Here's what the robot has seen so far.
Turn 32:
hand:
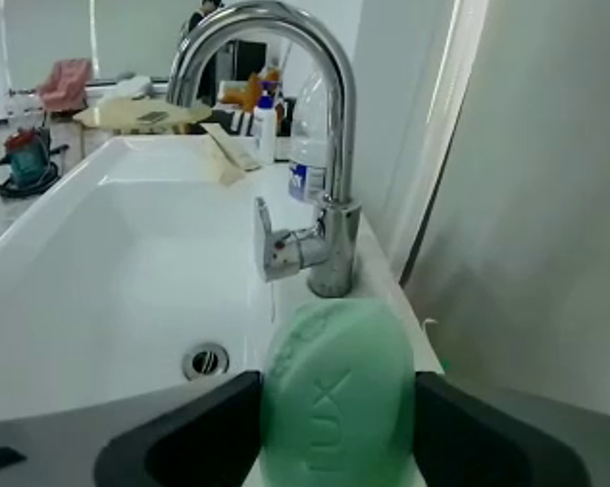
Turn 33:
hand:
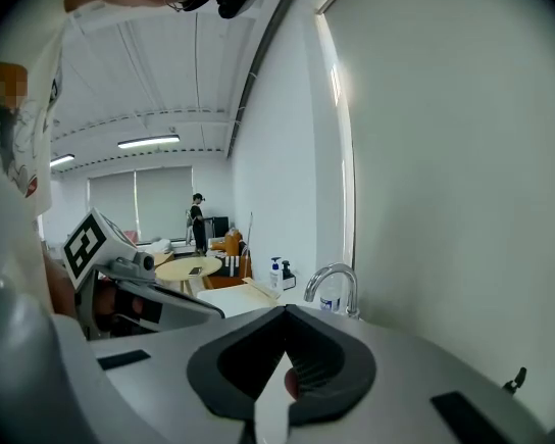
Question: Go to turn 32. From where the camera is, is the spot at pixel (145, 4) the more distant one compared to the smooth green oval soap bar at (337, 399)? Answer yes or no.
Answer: Yes

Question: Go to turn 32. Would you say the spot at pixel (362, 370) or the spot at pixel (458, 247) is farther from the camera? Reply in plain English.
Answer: The spot at pixel (458, 247) is further away.

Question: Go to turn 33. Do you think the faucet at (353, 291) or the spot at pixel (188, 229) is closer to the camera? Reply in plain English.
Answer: The faucet at (353, 291) is closest.

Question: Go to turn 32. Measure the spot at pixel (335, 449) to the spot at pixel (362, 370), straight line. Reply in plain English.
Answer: It comes to 26 millimetres.

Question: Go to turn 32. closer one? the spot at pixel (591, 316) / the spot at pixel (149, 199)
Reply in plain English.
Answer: It's the spot at pixel (591, 316).

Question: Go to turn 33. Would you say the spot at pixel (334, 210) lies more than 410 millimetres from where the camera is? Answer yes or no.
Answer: Yes

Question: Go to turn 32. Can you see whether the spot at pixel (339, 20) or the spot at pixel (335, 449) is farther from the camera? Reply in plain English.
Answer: The spot at pixel (339, 20) sits farther back.

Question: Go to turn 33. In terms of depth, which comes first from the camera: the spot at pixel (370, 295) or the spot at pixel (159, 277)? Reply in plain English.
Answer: The spot at pixel (370, 295).

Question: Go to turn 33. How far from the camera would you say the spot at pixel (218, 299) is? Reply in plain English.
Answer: 636 millimetres.

